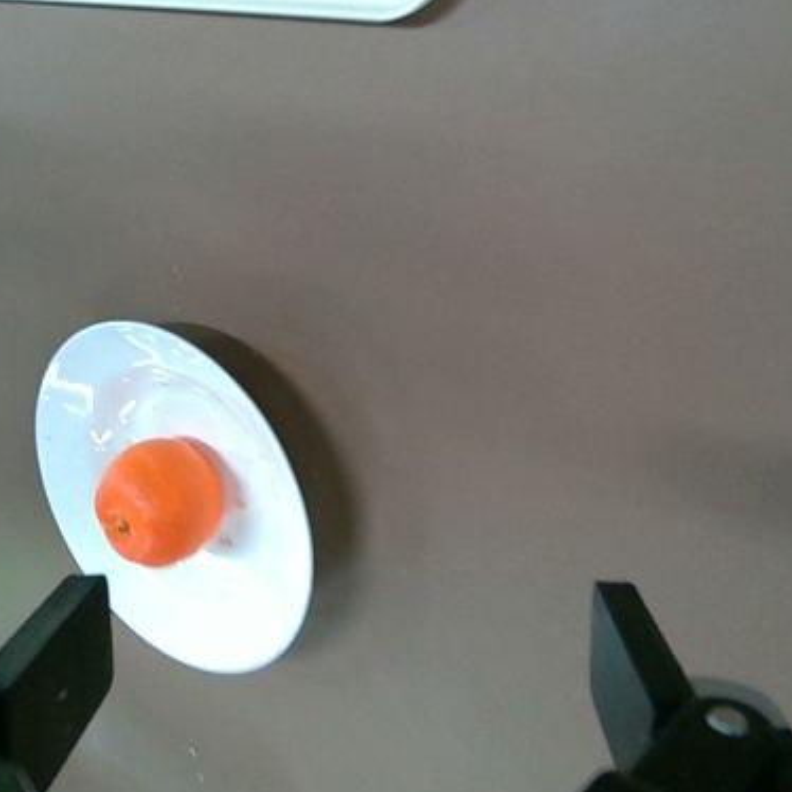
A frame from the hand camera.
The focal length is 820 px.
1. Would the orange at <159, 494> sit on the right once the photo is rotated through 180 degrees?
Yes.
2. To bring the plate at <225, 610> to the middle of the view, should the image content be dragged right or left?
Right.
